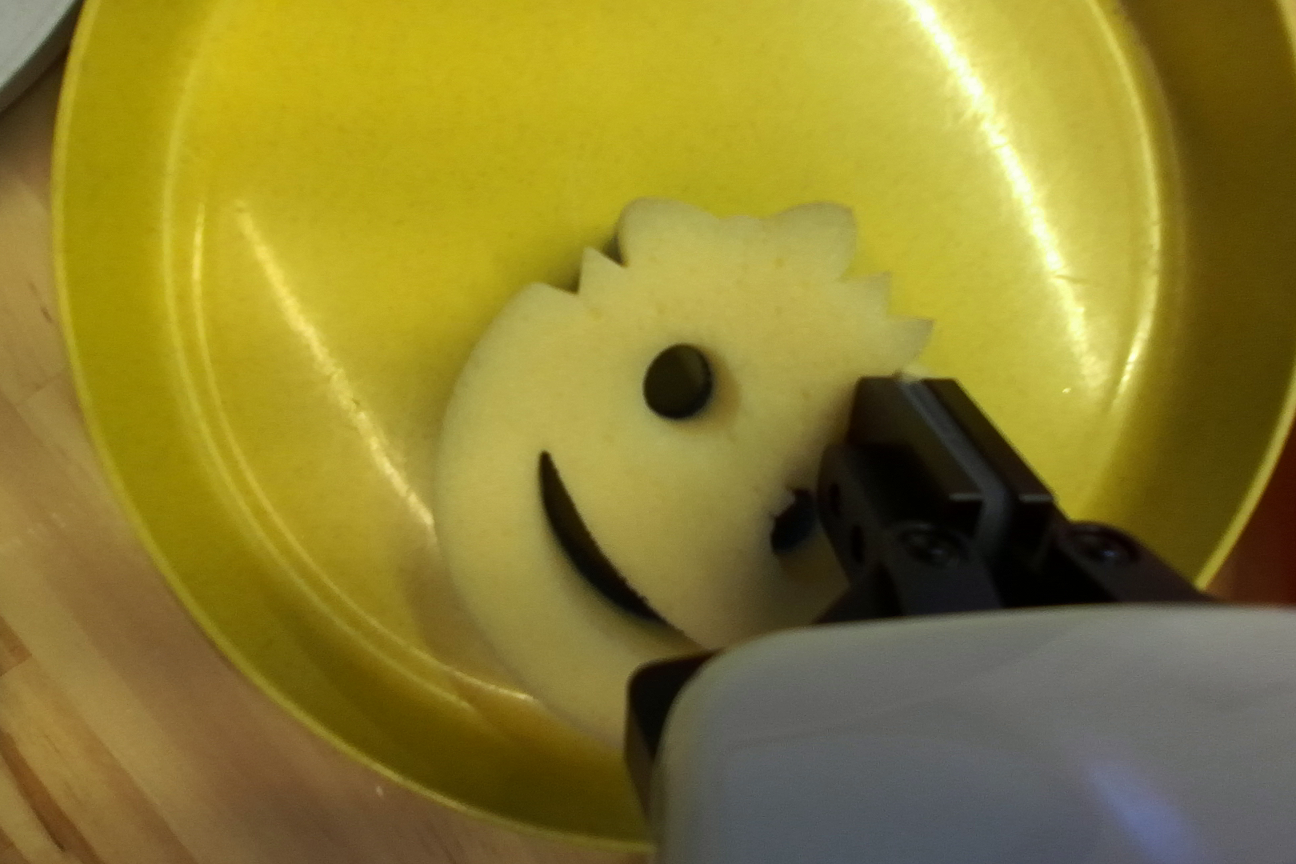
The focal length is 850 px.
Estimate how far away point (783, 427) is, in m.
0.155
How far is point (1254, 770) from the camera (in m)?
0.065
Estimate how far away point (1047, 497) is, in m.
0.117
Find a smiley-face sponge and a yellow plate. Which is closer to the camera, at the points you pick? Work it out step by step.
Smiley-face sponge: at (564, 402), depth ~ 15.7 cm
Yellow plate: at (276, 144), depth ~ 18.7 cm
Depths: 15.7 < 18.7
Closer to the camera: smiley-face sponge
